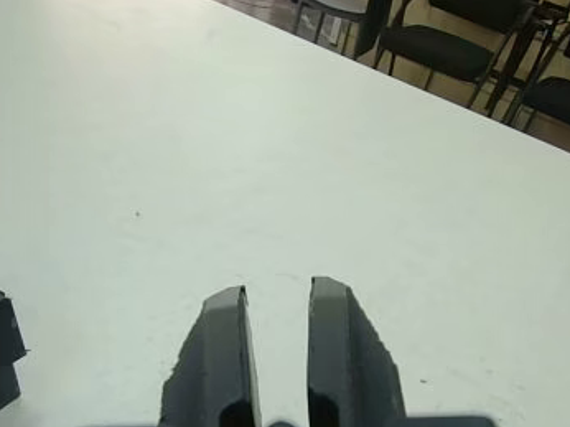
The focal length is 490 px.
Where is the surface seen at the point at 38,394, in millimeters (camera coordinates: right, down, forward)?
(-85, 62, 161)

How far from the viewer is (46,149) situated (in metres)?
0.298

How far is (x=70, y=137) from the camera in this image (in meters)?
0.315

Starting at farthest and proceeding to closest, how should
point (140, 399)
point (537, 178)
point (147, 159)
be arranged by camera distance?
point (537, 178)
point (147, 159)
point (140, 399)

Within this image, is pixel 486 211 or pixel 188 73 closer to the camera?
pixel 486 211

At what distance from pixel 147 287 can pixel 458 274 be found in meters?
0.169

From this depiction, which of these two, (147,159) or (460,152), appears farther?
(460,152)

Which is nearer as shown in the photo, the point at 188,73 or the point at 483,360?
the point at 483,360

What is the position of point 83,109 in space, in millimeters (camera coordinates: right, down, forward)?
(-135, -68, 351)

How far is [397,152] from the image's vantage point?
390 mm

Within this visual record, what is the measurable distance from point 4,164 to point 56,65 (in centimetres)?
15.4

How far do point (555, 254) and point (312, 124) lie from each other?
0.201 m

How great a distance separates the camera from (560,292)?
278mm

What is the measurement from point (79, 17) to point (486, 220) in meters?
0.421

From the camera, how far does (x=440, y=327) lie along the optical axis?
0.233m

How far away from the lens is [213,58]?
489mm

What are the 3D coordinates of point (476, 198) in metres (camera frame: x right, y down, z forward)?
(0.136, -0.010, 0.354)

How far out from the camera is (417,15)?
257.2cm

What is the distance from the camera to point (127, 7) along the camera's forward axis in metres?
0.574

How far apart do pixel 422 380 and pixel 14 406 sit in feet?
0.518

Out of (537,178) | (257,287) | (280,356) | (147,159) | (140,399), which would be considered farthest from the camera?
(537,178)

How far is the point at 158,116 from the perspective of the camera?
36.4cm

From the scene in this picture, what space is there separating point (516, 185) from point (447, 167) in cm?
5.5
